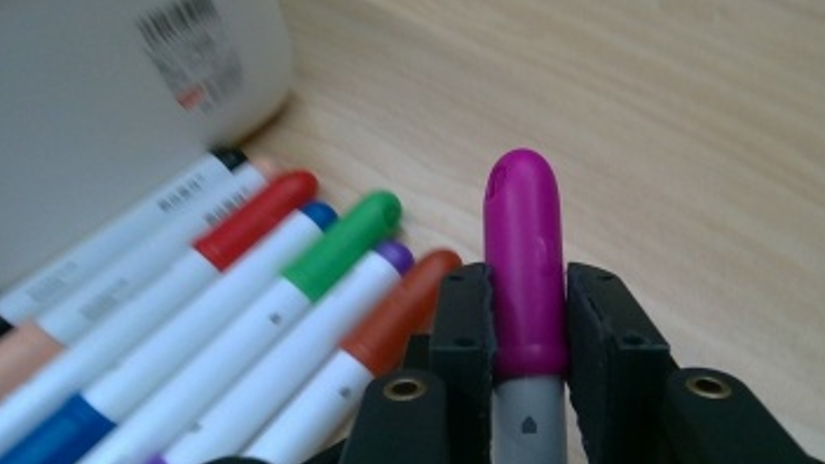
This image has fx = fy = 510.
**Would the magenta-capped marker at (521, 193) go between two walls 3 cm apart?**
Yes.

